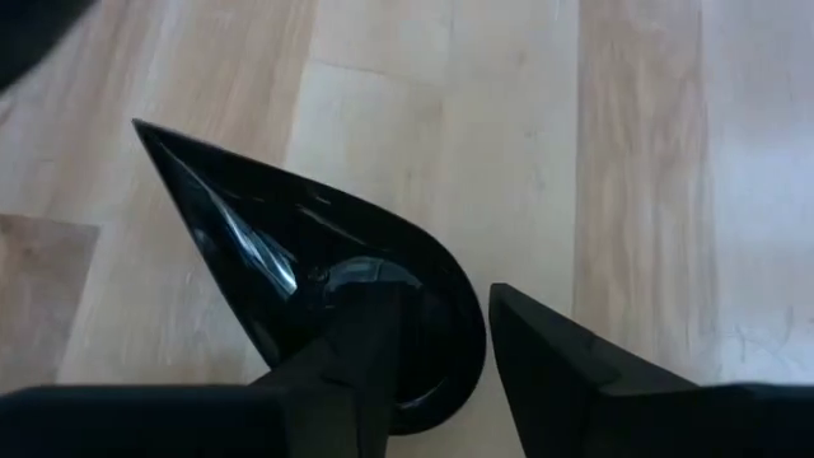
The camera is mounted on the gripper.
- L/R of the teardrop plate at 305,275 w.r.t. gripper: left
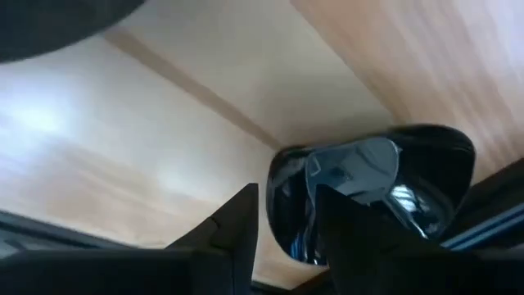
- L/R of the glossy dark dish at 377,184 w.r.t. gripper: right
